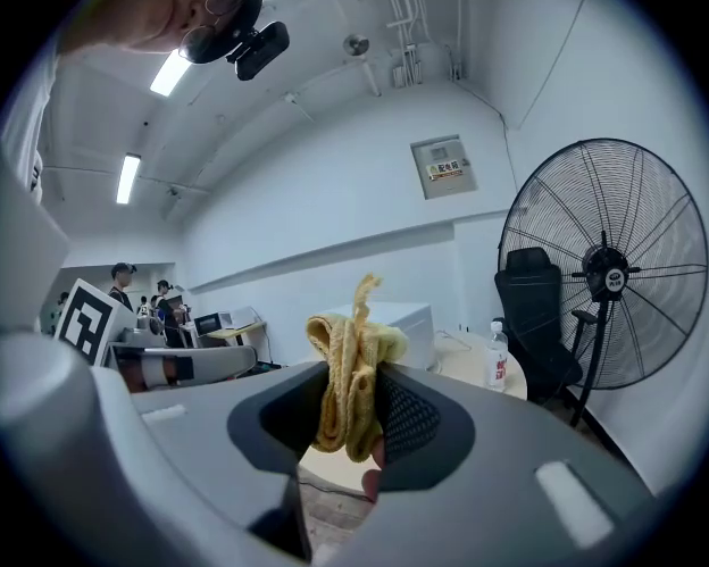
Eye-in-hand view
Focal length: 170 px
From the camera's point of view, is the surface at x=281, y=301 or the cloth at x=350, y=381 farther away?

surface at x=281, y=301

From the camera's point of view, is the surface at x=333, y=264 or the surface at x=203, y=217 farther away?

surface at x=203, y=217

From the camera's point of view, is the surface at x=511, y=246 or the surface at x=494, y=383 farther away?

surface at x=511, y=246

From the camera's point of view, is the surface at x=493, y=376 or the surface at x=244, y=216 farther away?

surface at x=244, y=216

